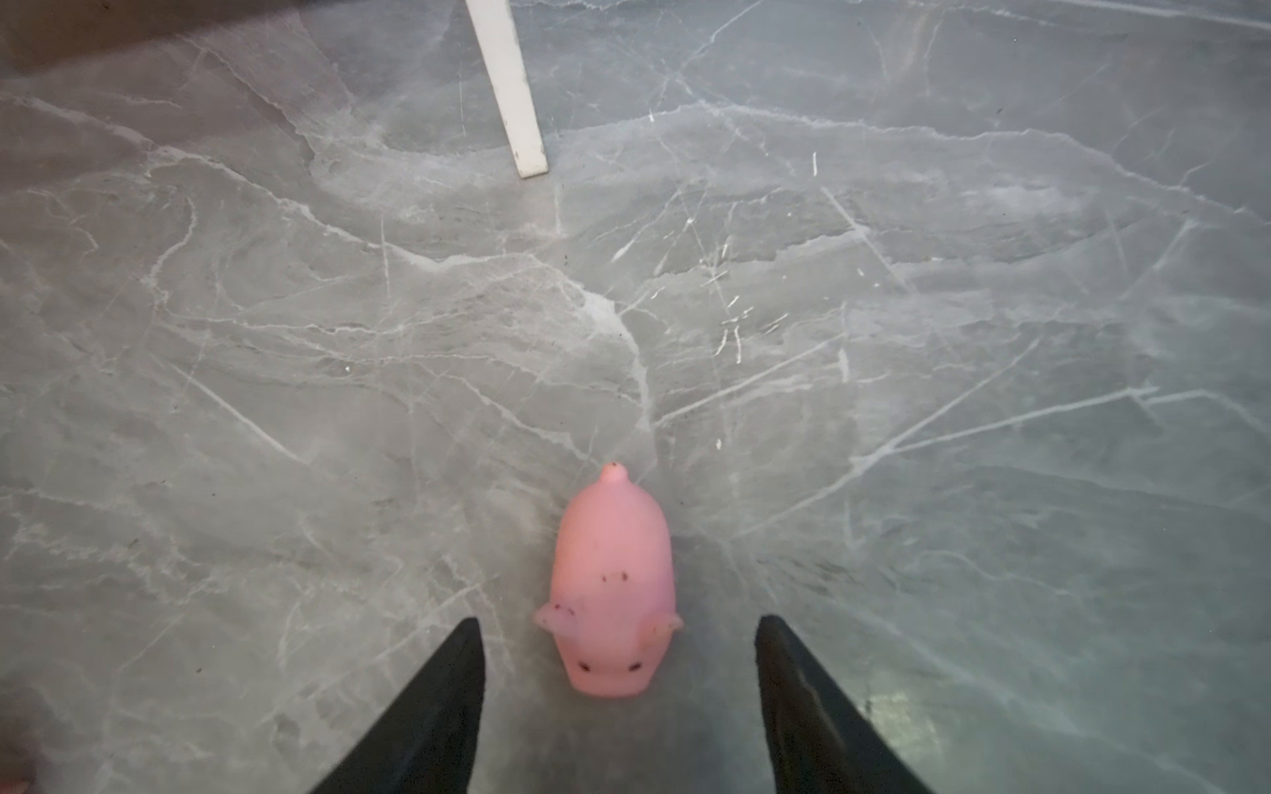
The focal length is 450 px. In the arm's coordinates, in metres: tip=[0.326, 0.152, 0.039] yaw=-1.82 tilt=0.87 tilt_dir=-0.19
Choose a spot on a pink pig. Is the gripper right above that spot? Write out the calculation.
Pink pig: at (610, 590)
Going straight down, the gripper lands at: (616, 635)
Gap right in the picture: about -0.001 m
Gap up in the picture: about 0.009 m
Picture right, in the arm's axes = (cos(yaw), sin(yaw)) = (cos(-1.82), sin(-1.82)) = (-0.247, -0.969)
Picture up, in the arm's axes = (-sin(yaw), cos(yaw)) = (0.969, -0.247)
Move = gap right * picture right + gap up * picture up = -0.001 * (-0.247, -0.969) + 0.009 * (0.969, -0.247) = (0.009, -0.001) m
Goal = tip + move = (0.326, 0.152) + (0.009, -0.001) = (0.335, 0.151) m
Distance to move = sqrt(0.009^2 + (-0.001)^2) = 0.009 m
Lined up (within 0.02 m)? 0.009 < 0.02, so yes
